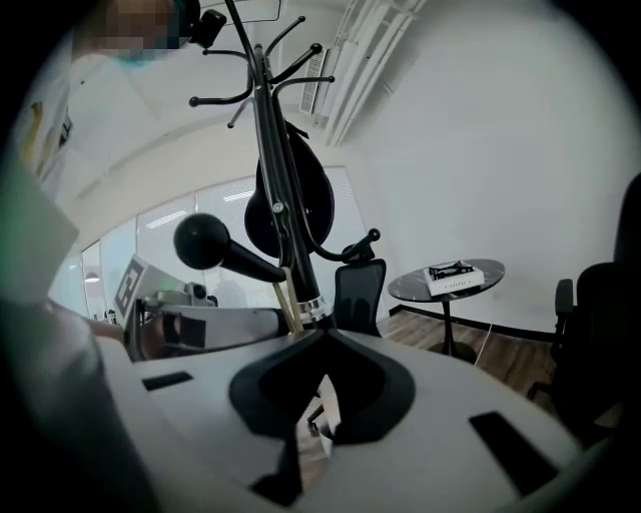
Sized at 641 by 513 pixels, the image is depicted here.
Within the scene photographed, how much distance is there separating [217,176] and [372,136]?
216.5 cm

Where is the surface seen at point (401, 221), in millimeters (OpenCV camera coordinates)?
(956, -405, 1749)

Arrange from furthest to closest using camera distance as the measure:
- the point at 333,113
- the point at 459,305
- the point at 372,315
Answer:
the point at 333,113 > the point at 459,305 > the point at 372,315

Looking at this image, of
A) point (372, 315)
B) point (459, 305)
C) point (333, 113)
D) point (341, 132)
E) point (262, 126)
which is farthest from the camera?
point (341, 132)

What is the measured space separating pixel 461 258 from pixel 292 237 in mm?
1605

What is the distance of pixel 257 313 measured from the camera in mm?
96

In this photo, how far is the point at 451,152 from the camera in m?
0.920

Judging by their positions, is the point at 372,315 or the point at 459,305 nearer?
the point at 372,315

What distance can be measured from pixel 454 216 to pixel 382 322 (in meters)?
1.647

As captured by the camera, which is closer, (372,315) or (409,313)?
(372,315)

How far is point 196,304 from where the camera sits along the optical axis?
0.135 m

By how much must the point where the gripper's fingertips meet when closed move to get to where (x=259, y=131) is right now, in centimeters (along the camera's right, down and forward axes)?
(-8.8, -23.4, 7.0)

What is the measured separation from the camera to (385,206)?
1.953 meters

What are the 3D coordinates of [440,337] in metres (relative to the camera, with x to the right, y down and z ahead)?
(1.172, 0.841, 1.198)

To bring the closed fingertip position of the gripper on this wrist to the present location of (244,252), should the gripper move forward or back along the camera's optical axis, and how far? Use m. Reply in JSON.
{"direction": "back", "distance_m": 0.039}

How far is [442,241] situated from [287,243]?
1652 mm

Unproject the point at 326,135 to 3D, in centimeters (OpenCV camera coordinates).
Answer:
(2.1, -175.7, 190.2)

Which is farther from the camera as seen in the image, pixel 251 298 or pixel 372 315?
pixel 251 298

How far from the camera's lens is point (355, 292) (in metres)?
1.118

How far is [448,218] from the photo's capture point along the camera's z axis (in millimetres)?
1158

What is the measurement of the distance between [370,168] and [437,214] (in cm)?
123.3

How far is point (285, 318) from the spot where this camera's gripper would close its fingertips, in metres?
0.028

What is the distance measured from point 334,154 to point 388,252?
5.576 ft

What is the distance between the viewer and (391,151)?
5.131ft

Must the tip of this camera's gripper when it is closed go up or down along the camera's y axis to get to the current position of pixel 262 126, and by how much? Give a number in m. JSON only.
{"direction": "up", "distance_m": 0.240}

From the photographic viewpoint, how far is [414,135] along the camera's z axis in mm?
1192

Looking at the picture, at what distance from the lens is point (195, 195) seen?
1.533 metres
